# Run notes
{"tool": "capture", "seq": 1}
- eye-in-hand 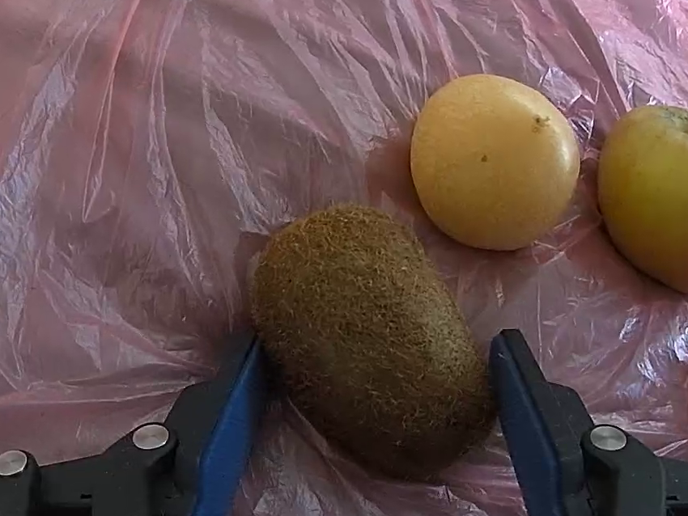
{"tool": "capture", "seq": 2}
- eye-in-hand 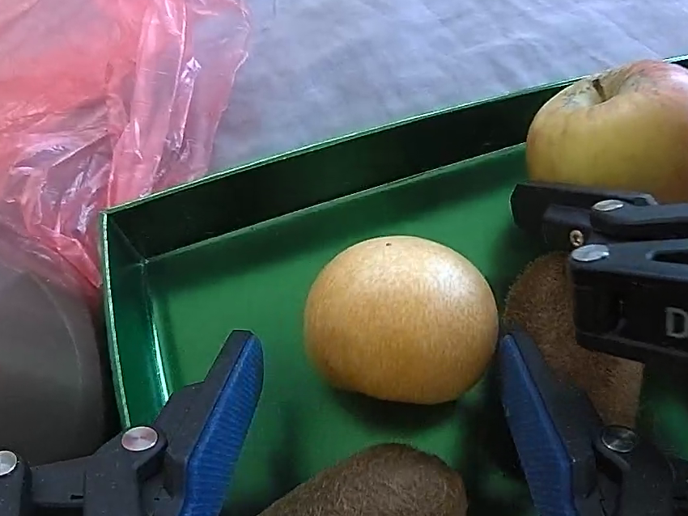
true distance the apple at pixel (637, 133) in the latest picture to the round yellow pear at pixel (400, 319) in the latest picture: 8.3 cm
